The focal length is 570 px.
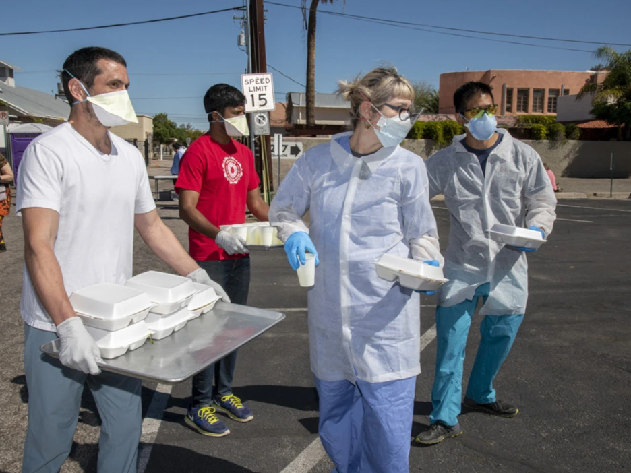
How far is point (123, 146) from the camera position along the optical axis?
2.53 meters

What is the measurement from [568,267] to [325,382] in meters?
7.50

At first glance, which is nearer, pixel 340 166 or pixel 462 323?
pixel 340 166

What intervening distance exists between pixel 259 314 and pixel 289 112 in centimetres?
4844

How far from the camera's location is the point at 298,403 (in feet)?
13.6

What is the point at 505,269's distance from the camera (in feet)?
12.2

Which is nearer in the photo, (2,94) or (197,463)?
(197,463)

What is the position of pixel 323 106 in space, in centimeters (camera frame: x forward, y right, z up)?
(5090, 68, 1158)

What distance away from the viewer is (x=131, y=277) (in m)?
2.46

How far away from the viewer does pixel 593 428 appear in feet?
12.4

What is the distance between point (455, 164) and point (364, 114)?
4.44 feet

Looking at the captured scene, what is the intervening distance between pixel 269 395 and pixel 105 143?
2496 mm

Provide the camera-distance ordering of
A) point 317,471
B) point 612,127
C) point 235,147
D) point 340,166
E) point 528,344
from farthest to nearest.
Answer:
point 612,127
point 528,344
point 235,147
point 317,471
point 340,166

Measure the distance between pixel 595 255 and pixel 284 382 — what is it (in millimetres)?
7573

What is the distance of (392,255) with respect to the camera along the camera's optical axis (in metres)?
2.35

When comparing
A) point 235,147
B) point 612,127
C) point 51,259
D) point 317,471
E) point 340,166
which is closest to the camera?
point 51,259

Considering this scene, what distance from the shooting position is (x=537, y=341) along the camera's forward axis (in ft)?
18.0

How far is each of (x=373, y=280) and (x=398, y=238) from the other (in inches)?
9.0

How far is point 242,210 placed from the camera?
12.7 ft

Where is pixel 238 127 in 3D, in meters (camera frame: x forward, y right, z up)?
(3.80, -0.51, 0.72)

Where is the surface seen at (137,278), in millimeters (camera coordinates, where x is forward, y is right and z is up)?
(2446, -762, -180)

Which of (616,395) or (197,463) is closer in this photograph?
(197,463)

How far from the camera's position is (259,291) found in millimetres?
7396
